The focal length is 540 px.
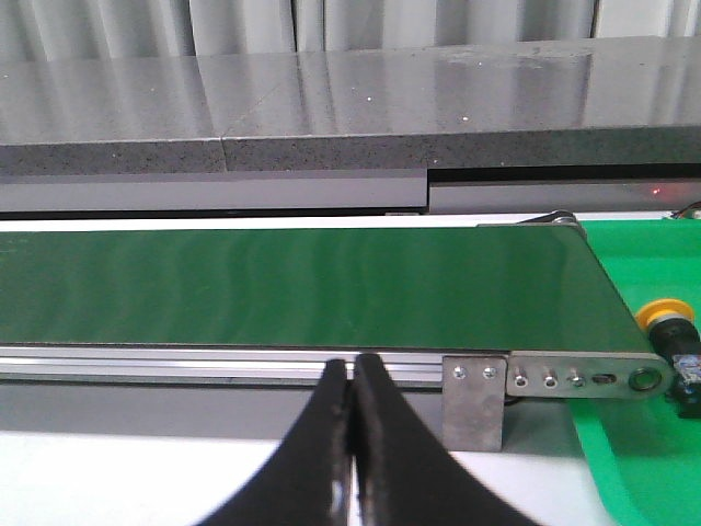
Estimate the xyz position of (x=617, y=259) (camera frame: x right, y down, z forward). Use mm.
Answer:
(241, 8, 485)

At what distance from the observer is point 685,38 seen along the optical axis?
39.85 inches

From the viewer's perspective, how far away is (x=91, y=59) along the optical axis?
1.173 metres

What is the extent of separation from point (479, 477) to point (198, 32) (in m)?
1.116

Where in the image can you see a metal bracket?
(474, 400)

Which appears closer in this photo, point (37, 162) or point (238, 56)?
point (37, 162)

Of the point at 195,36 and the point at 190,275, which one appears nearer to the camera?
the point at 190,275

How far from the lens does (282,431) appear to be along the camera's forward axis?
0.339 metres

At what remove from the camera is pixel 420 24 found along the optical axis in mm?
1117

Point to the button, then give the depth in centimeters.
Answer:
(670, 334), 34.7 centimeters

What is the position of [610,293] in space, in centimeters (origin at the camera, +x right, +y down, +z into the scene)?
(15.8, 2.6, 32.7)

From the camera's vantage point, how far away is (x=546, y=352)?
0.920 ft

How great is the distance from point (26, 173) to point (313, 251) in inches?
16.53

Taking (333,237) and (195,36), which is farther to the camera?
(195,36)

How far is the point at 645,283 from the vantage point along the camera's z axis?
18.16 inches

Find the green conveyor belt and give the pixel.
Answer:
(296,285)

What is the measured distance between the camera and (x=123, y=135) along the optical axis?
0.616m

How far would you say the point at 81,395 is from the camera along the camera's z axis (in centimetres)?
37.8

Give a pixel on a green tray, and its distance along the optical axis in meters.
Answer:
(645, 461), 0.299 meters

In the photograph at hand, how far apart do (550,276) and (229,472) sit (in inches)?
9.03

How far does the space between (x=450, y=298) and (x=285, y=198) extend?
326mm
